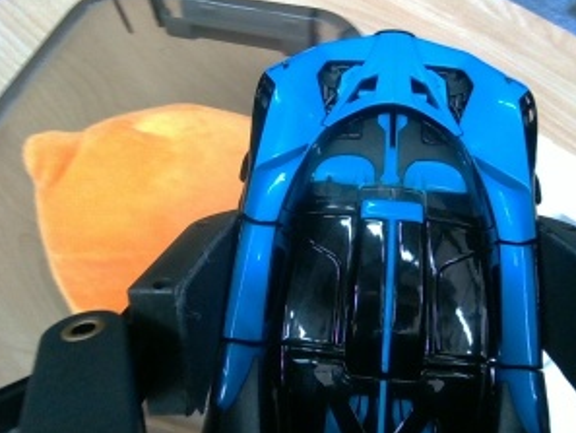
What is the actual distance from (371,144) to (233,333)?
4.5 centimetres

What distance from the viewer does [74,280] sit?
231 mm

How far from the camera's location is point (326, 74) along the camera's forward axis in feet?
0.299

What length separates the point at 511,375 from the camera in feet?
0.225

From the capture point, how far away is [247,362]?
7.5 centimetres

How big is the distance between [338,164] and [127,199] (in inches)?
6.13

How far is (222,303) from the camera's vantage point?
0.078m

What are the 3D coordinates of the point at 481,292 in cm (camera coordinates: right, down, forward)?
(3.6, 1.4, 7.5)

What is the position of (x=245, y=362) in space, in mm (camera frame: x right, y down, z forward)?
(-7, 26, 75)

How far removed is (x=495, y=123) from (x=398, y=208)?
0.090 feet

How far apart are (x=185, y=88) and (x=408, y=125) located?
1.090ft

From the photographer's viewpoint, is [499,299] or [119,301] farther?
[119,301]

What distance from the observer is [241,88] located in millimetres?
377

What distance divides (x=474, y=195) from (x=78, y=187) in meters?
0.195

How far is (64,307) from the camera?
29.9 cm

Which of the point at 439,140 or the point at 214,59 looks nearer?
the point at 439,140

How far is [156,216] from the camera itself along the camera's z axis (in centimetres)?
21.1

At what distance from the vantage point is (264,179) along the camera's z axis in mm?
85

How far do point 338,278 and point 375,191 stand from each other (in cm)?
1.9

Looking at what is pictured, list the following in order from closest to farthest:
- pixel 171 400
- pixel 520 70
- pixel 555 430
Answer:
1. pixel 171 400
2. pixel 555 430
3. pixel 520 70

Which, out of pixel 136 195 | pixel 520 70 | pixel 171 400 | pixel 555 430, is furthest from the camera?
pixel 520 70

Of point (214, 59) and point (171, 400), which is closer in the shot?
point (171, 400)

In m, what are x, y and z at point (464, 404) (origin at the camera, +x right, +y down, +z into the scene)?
(0.031, 0.033, 0.071)
